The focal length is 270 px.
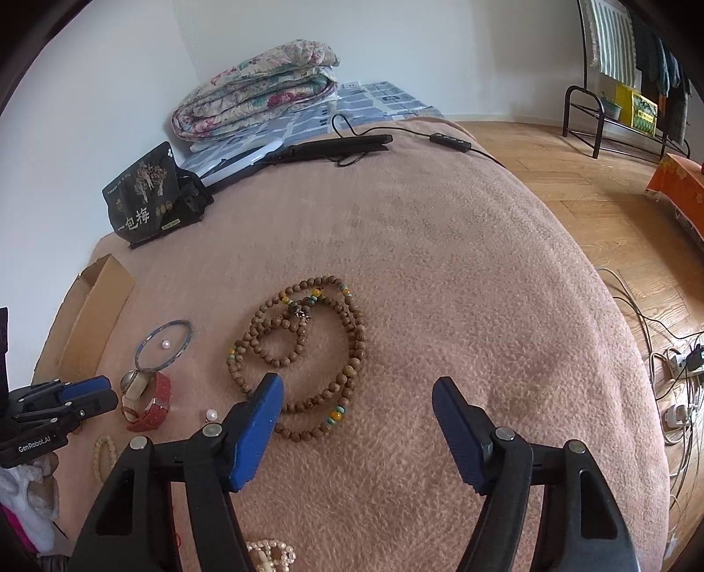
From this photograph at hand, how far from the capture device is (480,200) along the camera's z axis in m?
0.25

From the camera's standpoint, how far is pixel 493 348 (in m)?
0.16

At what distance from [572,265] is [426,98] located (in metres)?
1.58

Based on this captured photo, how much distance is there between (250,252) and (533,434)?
0.30 metres

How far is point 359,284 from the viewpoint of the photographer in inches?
8.43

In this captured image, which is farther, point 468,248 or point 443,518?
point 468,248

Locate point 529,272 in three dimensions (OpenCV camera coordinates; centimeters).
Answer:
(14.2, -2.8, 18.5)

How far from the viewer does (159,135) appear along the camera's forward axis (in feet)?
2.53

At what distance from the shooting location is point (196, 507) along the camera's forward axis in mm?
42

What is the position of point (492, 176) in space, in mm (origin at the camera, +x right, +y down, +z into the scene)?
(174, -161, 278)

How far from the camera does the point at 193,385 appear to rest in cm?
19.1

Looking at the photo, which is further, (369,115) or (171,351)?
(369,115)

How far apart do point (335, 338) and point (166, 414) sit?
0.16 meters

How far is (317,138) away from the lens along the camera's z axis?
1.540ft

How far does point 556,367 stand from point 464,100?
1746 millimetres

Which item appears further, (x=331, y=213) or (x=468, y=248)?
(x=331, y=213)

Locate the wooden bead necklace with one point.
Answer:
(308, 352)

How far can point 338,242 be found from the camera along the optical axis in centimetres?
25.1
